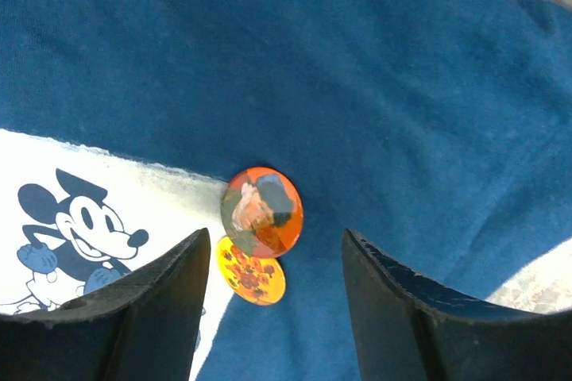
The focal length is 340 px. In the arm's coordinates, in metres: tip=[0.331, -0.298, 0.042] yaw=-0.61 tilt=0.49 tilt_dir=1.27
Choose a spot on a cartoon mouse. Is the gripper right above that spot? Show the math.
Cartoon mouse: pixel (72, 269)
Going straight down, the gripper lands at: (280, 220)
Error right in the picture ≈ -0.133 m
Error up in the picture ≈ -0.053 m
Picture right, in the arm's axes = (cos(yaw), sin(yaw)) = (cos(-0.61), sin(-0.61)) = (0.820, -0.573)
Picture up, in the arm's axes = (-sin(yaw), cos(yaw)) = (0.573, 0.820)
Move = error right × picture right + error up × picture up = -0.133 × (0.820, -0.573) + (-0.053) × (0.573, 0.820) = (-0.139, 0.033) m
Target = tip + move = (0.331, -0.298) + (-0.139, 0.033) = (0.192, -0.265) m
Length of the move = √((-0.139)² + 0.033²) = 0.143 m
Lined up (within 0.02 m)? 0.143 ≥ 0.02, so no
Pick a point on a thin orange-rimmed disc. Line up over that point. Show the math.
Thin orange-rimmed disc: pixel (253, 274)
Going straight down, the gripper lands at: (280, 220)
Error right in the picture ≈ -0.015 m
Error up in the picture ≈ -0.035 m
Picture right, in the arm's axes = (cos(yaw), sin(yaw)) = (cos(-0.61), sin(-0.61)) = (0.820, -0.573)
Picture up, in the arm's axes = (-sin(yaw), cos(yaw)) = (0.573, 0.820)
Move = error right × picture right + error up × picture up = -0.015 × (0.820, -0.573) + (-0.035) × (0.573, 0.820) = (-0.032, -0.020) m
Target = tip + move = (0.331, -0.298) + (-0.032, -0.020) = (0.299, -0.318) m
Length of the move = √((-0.032)² + (-0.020)²) = 0.038 m
Lined up before moving (within 0.02 m)? 0.038 ≥ 0.02, so no
